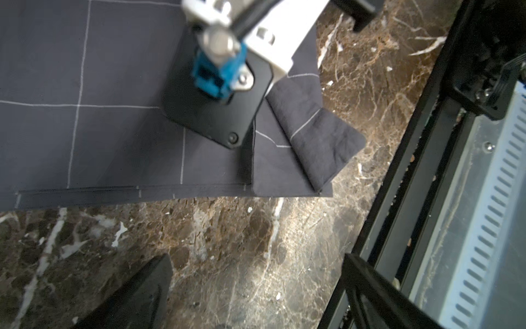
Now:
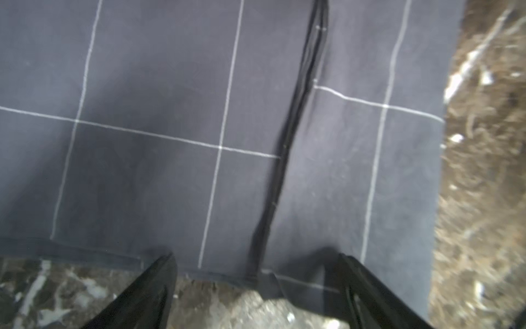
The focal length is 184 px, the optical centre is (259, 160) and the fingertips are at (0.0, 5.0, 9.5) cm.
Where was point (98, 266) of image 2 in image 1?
[105, 204]
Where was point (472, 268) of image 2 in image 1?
[354, 156]
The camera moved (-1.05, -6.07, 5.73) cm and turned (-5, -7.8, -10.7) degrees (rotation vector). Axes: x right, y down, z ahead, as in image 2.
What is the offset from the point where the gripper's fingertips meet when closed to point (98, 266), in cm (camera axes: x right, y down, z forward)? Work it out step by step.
Match in image 1: (105, 204)
Lens distortion: small
Corrected for the turn = (105, 204) rotated by (5, 7.8, 10.7) degrees = (141, 160)
Shift in y = 160 - 266 = -106 px
Pixels from centre = 160 - 160 = 0 px
Depth = (focal length * move down - pixels from centre * move ahead) / shift = (184 * (-6.07) - 0 * 5.73) / (-106) = (-1116.88 - 0) / (-106) = -1116.88 / (-106) = 10.5 cm
Right of the camera ≈ -9.2 cm
Down from the camera ≈ 5.6 cm
Offset = (right, down, depth) - fingertips = (-9.2, 5.6, 10.5) - (0.0, 5.0, 9.5) = (-9.2, 0.6, 1.0) cm
Between the fingers? no
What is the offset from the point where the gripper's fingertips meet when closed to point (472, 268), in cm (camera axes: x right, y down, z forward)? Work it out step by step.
Match in image 1: (354, 156)
Lens distortion: small
Corrected for the turn = (354, 156) rotated by (5, 7.8, 10.7) degrees = (389, 161)
Shift in y = 161 - 268 = -107 px
Pixels from centre = 161 - 160 = 1 px
Depth = (focal length * move down - pixels from centre * move ahead) / shift = (184 * (-6.07) - 1 * 5.73) / (-107) = (-1116.88 - 5.73) / (-107) = -1122.61 / (-107) = 10.5 cm
Right of the camera ≈ 12.2 cm
Down from the camera ≈ 5.7 cm
Offset = (right, down, depth) - fingertips = (12.2, 5.7, 10.5) - (0.0, 5.0, 9.5) = (12.2, 0.7, 1.0) cm
Between the fingers? no
